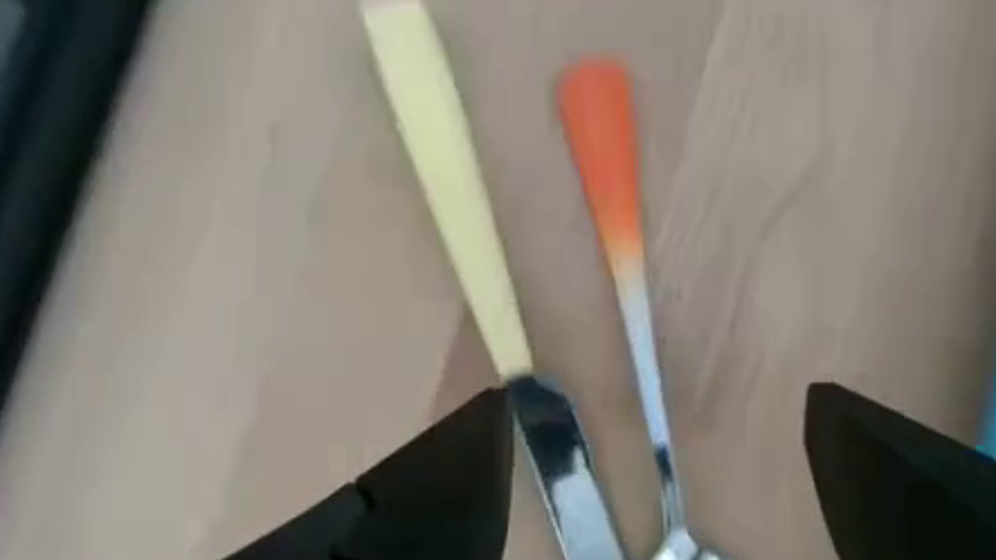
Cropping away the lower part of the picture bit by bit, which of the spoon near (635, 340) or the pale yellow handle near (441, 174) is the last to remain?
the pale yellow handle
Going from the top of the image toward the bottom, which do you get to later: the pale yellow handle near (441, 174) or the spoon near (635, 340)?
the spoon
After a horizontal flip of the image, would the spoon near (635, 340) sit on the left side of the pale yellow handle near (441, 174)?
yes
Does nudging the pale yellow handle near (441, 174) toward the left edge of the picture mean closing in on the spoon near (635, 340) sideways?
no
